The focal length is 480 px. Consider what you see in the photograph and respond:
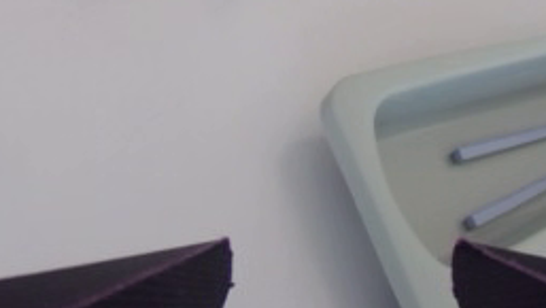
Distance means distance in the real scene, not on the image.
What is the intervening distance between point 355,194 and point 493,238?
0.270 feet

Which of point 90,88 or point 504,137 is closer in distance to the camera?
point 90,88

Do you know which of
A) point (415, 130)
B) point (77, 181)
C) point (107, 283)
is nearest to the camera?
point (107, 283)

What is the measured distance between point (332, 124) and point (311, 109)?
0.038 m

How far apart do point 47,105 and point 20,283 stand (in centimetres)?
12.8

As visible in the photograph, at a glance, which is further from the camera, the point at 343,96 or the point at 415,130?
the point at 415,130

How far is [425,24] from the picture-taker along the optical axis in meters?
0.251

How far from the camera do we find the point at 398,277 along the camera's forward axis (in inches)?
6.03

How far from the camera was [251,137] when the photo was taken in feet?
0.636

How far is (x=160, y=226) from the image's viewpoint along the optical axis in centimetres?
17.0

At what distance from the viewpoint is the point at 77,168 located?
169mm

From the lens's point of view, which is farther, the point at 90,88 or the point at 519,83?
the point at 519,83

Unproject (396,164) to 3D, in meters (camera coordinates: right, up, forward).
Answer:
(0.053, -0.005, 0.205)

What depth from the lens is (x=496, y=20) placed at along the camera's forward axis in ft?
0.900

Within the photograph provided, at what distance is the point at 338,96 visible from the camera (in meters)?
0.173

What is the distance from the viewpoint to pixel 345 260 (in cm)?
18.3

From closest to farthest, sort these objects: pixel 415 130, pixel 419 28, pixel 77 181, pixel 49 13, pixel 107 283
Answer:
pixel 107 283
pixel 77 181
pixel 49 13
pixel 415 130
pixel 419 28

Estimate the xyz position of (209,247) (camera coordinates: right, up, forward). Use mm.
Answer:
(-14, -20, 100)

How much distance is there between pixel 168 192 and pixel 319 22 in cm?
11.3

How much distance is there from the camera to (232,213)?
17.9cm

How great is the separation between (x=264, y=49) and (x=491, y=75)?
0.104 m

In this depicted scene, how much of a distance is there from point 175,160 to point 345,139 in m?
0.064

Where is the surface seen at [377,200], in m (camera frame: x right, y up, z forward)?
(0.035, -0.016, 0.159)
